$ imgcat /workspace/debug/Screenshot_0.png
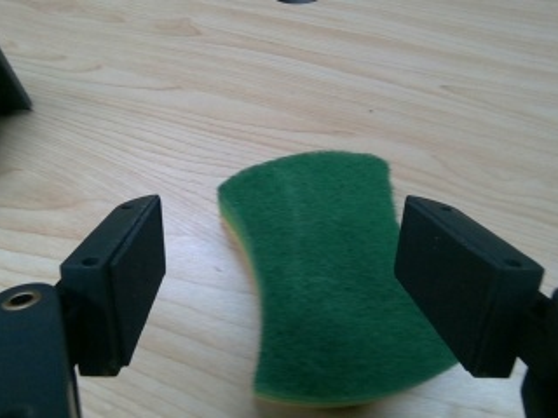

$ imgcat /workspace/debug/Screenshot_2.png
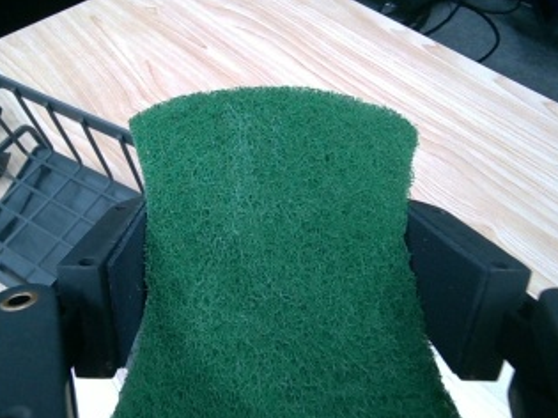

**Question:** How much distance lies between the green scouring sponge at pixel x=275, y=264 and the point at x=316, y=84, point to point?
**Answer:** approximately 317 mm

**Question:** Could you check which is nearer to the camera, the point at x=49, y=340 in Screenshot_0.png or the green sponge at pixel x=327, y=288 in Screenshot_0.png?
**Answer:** the point at x=49, y=340 in Screenshot_0.png

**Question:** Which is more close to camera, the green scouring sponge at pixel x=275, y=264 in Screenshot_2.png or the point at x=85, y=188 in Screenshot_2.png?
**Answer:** the green scouring sponge at pixel x=275, y=264 in Screenshot_2.png

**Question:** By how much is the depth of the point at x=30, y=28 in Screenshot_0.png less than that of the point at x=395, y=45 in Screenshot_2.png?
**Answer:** 120 mm

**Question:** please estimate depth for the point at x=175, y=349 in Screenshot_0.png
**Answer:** approximately 150 mm

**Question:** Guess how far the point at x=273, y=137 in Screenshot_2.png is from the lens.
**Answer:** approximately 81 mm

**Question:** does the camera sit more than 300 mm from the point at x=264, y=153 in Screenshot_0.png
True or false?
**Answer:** false

